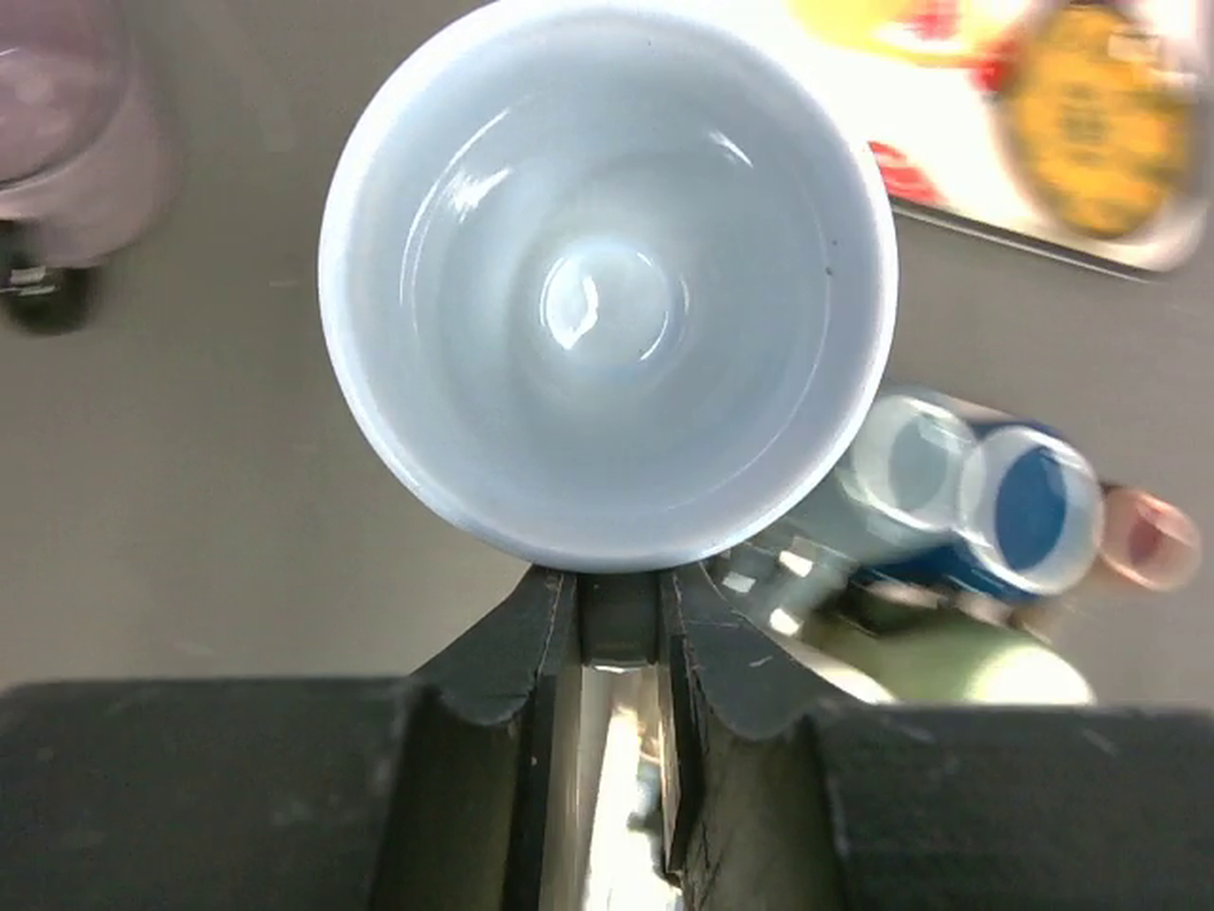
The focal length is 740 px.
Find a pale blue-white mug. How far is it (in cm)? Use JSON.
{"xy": [607, 285], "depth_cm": 14.1}
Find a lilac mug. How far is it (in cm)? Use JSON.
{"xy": [67, 133], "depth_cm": 28.3}
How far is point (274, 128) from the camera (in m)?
0.307
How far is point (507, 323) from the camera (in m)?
0.137
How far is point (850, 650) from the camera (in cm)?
38.0
